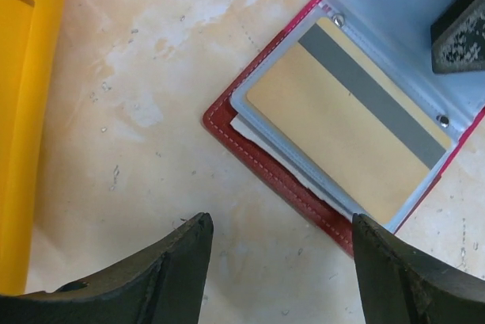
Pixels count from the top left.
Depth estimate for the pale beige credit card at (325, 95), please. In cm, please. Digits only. 15.5
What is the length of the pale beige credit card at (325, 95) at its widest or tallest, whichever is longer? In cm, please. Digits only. 8.6
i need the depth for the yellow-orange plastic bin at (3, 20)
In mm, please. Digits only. 111
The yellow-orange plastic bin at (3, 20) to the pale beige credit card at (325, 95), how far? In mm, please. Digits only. 120
